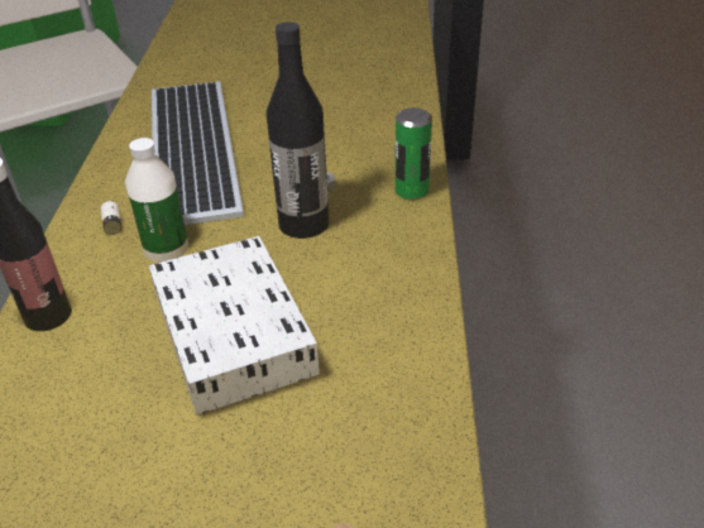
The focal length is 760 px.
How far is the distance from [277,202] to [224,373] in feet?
1.070

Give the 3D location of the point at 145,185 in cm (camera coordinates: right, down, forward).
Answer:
(-26.8, -10.3, 98.8)

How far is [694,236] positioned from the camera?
213.9 cm

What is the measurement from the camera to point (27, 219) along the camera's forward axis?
34.80 inches

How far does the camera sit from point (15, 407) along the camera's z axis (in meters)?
0.872

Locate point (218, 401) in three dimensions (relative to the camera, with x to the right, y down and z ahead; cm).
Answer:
(-15.1, 15.5, 85.5)

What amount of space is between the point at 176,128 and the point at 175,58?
322 mm

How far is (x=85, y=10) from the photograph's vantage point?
2.164 meters

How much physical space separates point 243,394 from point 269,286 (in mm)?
144

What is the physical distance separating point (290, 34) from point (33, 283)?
0.432 meters

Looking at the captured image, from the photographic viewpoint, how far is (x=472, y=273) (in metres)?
2.045

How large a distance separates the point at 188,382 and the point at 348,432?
182 mm

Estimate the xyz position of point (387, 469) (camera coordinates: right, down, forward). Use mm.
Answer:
(37, 215, 794)

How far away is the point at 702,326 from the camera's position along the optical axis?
186.8cm

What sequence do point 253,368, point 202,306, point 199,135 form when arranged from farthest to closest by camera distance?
point 199,135 > point 202,306 > point 253,368

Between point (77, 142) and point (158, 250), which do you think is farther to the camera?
point (77, 142)

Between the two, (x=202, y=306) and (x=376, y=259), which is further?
(x=376, y=259)

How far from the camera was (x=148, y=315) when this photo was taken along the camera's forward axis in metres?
0.984

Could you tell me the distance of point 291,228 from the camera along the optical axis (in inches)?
42.91

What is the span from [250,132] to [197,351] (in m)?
0.583

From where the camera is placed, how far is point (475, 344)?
1843 mm

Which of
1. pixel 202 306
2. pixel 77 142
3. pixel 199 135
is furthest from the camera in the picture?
pixel 77 142

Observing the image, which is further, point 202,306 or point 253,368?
point 202,306
